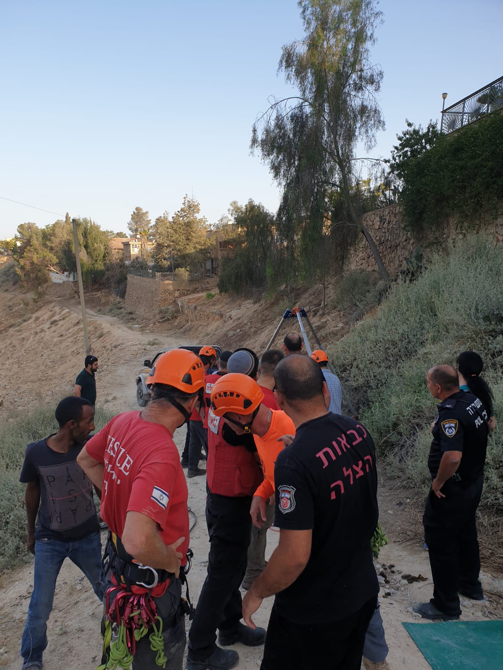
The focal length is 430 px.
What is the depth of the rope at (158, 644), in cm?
185.4
